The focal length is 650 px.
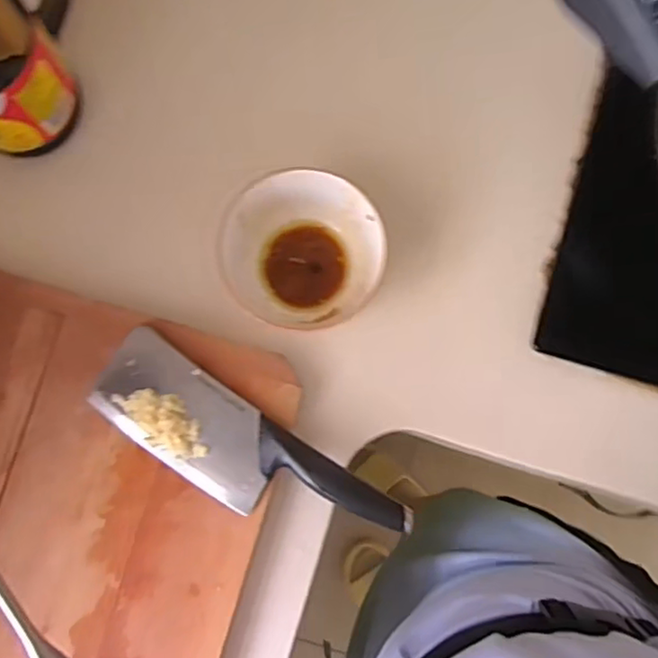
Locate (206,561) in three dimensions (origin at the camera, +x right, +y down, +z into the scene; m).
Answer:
(-0.099, 0.189, 0.503)

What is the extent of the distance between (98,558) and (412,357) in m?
0.318

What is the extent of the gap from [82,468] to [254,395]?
0.502 feet

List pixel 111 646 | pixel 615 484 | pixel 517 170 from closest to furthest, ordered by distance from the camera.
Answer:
pixel 111 646
pixel 615 484
pixel 517 170

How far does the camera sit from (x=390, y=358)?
58.8 cm

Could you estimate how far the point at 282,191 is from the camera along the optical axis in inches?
20.72

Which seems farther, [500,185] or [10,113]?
[500,185]

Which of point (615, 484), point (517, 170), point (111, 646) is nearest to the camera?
point (111, 646)

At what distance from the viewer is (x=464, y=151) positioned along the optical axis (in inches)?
25.53

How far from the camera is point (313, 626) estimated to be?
131.3cm

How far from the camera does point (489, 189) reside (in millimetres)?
628

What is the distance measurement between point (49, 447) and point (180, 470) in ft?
0.362

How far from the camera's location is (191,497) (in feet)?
1.696

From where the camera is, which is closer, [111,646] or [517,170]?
[111,646]

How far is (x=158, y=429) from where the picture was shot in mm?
506

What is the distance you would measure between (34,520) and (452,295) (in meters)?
0.409

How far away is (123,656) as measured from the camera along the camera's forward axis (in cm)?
48.5

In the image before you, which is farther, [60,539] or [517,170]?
[517,170]

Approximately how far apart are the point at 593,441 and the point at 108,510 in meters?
0.419

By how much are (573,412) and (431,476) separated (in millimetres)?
770

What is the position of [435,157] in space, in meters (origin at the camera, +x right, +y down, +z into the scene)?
(0.105, -0.164, 0.655)

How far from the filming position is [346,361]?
22.91 inches

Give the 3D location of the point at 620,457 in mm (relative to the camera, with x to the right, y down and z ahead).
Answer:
(254, 115, 558)
